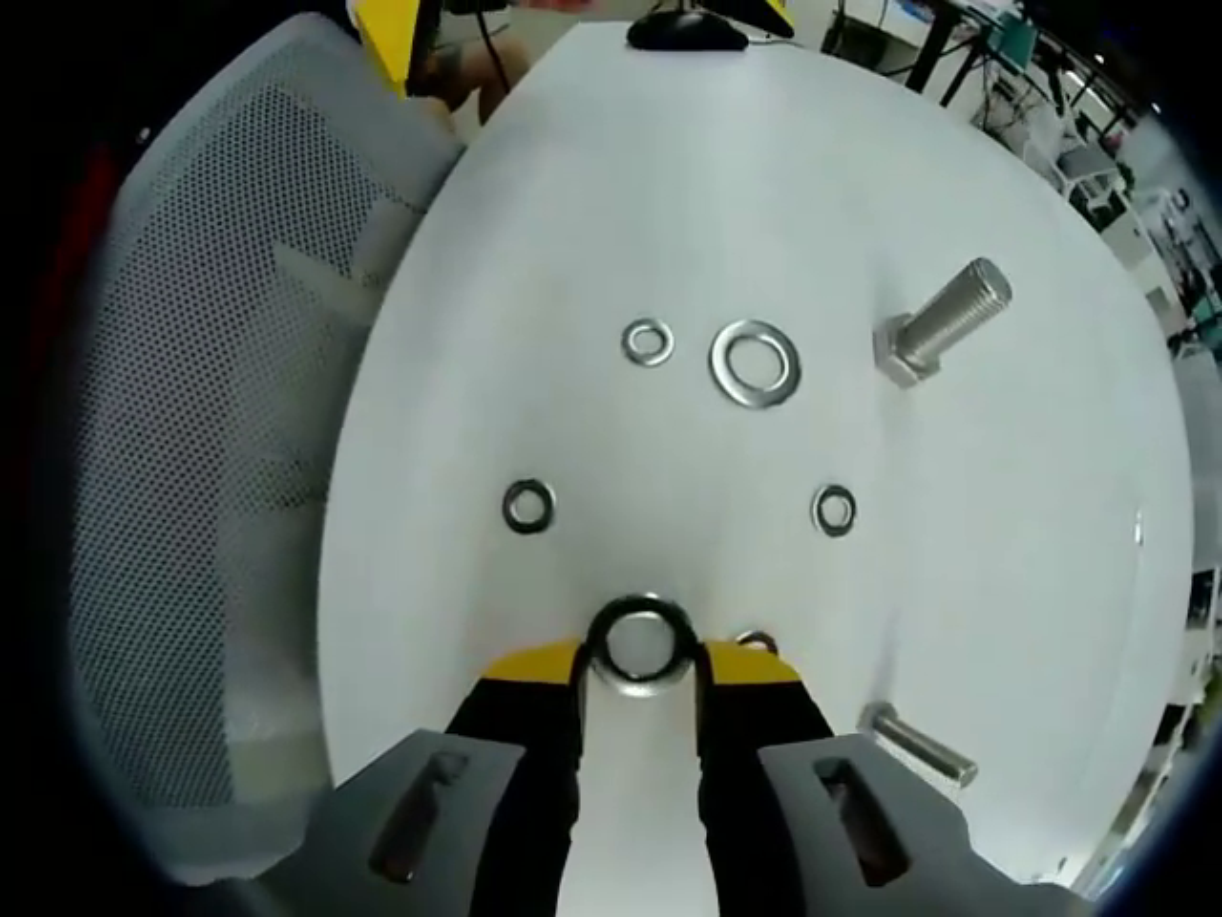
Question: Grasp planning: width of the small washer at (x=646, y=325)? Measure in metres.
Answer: 0.019 m

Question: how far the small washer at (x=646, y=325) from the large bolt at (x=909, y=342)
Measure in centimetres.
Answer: 10.7 cm

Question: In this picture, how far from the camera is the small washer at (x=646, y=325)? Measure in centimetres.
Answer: 14.8 cm

